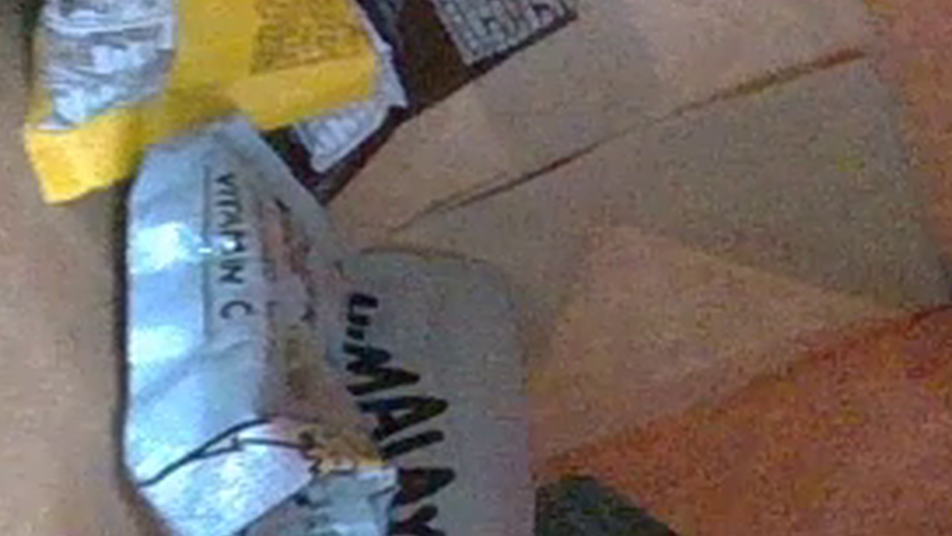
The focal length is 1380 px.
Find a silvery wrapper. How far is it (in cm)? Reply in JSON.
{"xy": [236, 401], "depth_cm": 21.3}
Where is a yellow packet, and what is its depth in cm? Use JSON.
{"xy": [190, 5], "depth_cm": 20.9}
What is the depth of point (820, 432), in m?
0.279
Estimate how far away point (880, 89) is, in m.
0.258
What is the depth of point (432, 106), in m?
0.267
